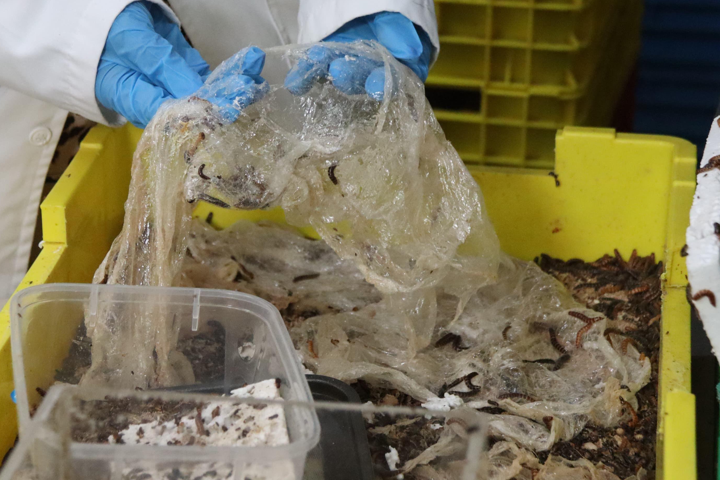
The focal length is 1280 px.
Question: Judge whether the white foam fragment at (220, 422) lies more than 40 in away from the camera.
Answer: no

Question: If I'm looking through this camera, how far away is the clear plastic container at (202, 337) (inches)? Reply in plain English.
Answer: About 32 in from the camera.

Question: What's the depth to the blue nitrile glove at (363, 67) (inches)? Reply in plain English.
Answer: 34 in.

Question: From the camera, how far is point (346, 132) (inches)? Reply in plain English.
Answer: It's 33 in away.

Question: What's the camera's distance to point (408, 42) (inches)? Reply in plain English.
Answer: The depth is 36 in.

Question: Camera distance of point (535, 231) (inches)? Reply in plain English.
Answer: About 39 in from the camera.

